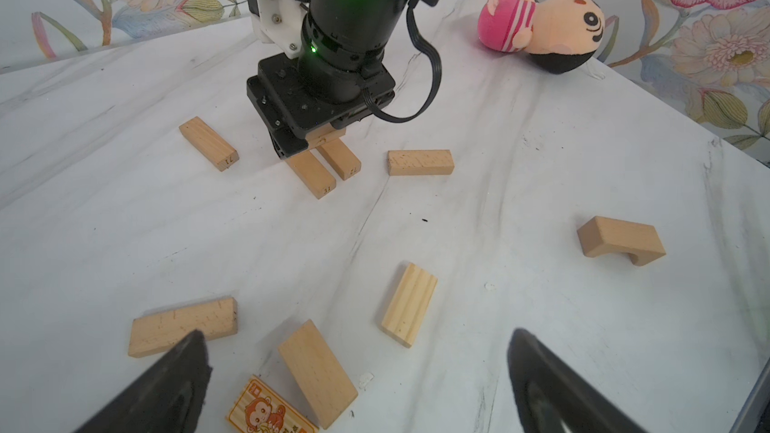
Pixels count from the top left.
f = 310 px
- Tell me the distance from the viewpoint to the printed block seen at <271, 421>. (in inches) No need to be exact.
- 8 inches or so.
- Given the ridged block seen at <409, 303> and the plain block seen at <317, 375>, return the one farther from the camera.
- The ridged block, I'd say.
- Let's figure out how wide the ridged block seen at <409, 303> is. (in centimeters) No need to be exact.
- Around 3 centimeters, I'd say.
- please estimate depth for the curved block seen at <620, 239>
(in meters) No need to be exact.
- 0.30 meters, roughly.
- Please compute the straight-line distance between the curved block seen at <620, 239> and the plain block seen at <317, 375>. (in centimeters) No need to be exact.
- About 30 centimeters apart.
